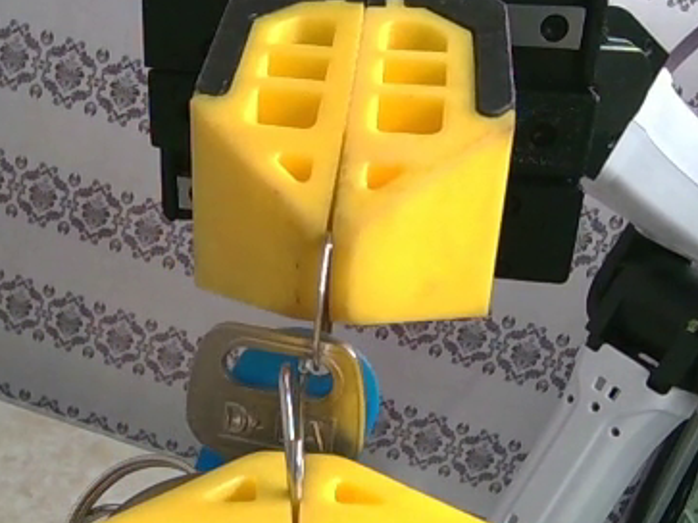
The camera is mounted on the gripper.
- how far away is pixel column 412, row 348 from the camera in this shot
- 813 mm
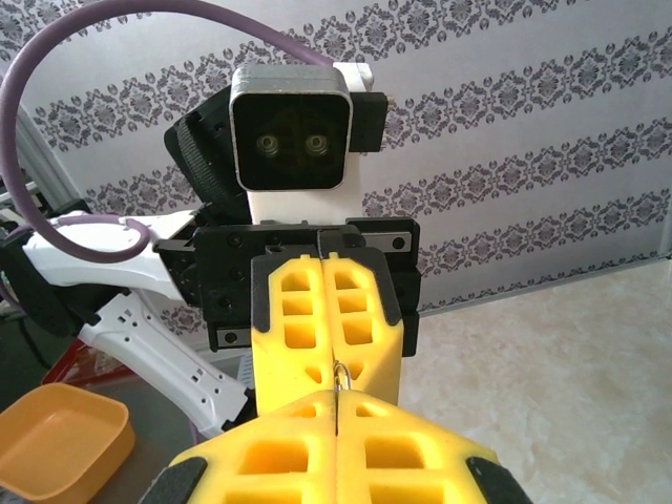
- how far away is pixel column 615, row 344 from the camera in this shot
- 608 mm
